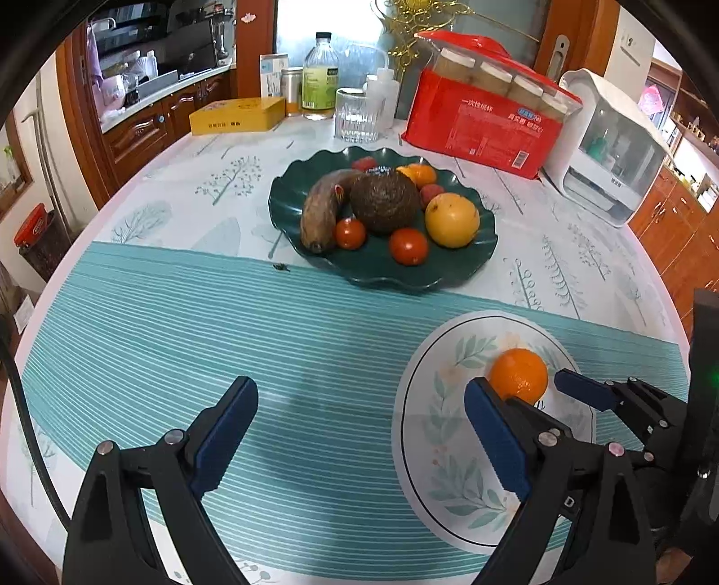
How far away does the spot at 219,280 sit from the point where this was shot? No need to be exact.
~22cm

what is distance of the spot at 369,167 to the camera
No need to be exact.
~30cm

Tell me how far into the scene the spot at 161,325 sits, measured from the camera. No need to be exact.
~19cm

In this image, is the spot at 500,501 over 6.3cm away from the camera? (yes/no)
Yes

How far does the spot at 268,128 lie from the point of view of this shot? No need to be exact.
~42cm

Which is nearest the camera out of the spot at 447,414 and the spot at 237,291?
The spot at 447,414

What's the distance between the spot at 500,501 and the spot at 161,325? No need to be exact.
~29cm

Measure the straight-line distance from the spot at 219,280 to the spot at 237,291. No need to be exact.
~2cm

